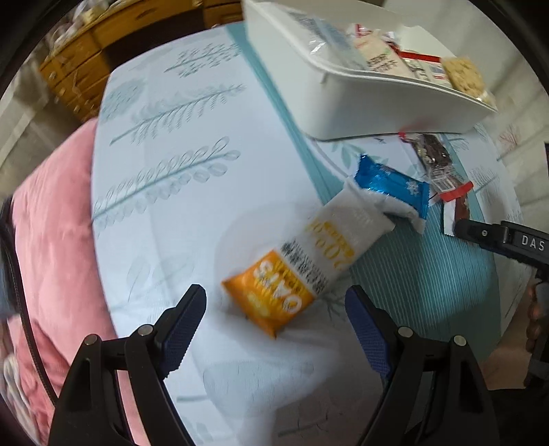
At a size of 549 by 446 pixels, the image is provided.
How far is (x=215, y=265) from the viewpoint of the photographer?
15.0 centimetres

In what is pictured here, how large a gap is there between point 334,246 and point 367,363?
104 millimetres

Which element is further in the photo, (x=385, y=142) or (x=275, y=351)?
(x=385, y=142)

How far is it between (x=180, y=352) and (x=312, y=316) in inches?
3.86

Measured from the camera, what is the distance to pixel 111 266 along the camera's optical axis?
0.14m

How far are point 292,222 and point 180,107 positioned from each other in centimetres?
17.0

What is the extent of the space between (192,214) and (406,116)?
8.22 inches

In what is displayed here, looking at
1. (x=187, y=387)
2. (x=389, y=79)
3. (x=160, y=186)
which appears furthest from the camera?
(x=160, y=186)

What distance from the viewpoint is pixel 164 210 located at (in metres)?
0.16

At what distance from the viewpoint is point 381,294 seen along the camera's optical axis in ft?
0.49

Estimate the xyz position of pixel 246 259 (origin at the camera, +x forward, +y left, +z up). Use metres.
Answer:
(0.152, 0.019, -0.019)

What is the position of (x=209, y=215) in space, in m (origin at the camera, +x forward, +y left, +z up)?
(0.158, 0.049, 0.013)

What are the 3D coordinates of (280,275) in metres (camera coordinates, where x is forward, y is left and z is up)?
(0.134, -0.005, -0.027)

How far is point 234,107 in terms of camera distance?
18.3cm

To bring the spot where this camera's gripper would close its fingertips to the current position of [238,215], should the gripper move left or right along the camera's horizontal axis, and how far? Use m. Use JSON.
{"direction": "left", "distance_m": 0.026}

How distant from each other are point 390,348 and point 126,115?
30.8cm

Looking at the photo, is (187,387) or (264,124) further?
(264,124)

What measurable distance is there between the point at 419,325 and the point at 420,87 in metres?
0.20

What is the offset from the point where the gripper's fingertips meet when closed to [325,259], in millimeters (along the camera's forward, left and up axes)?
(9, -35, 17)

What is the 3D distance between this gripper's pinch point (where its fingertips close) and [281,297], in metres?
0.009

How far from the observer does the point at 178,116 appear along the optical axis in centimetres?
17.9

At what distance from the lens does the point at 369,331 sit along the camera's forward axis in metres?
0.08

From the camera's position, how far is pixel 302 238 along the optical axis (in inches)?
5.62

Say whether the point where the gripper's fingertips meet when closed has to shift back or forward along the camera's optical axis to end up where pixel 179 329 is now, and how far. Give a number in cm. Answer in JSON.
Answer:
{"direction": "back", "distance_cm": 5.4}

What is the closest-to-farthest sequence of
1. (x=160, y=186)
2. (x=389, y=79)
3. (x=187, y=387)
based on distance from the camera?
1. (x=389, y=79)
2. (x=187, y=387)
3. (x=160, y=186)

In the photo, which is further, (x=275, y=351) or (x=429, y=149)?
(x=429, y=149)

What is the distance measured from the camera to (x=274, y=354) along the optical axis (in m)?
0.14
